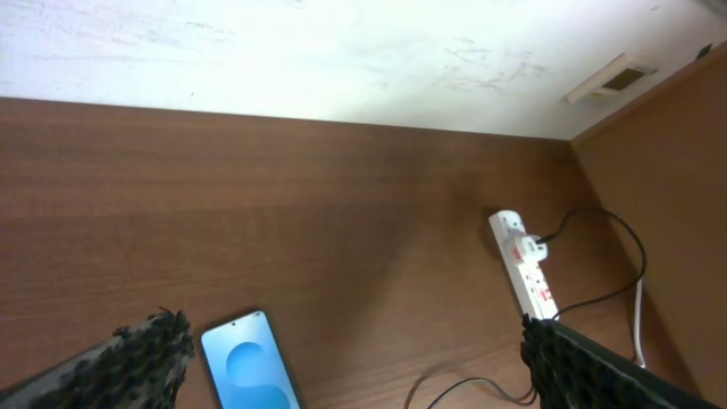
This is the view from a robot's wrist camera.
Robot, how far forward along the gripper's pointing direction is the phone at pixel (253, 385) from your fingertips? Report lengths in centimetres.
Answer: 19.6
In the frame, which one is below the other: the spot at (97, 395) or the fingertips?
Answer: the spot at (97, 395)
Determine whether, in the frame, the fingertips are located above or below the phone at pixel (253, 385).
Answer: above
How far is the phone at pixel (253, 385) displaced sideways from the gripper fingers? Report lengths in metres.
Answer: 0.117 left
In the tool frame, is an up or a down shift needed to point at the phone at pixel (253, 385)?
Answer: down
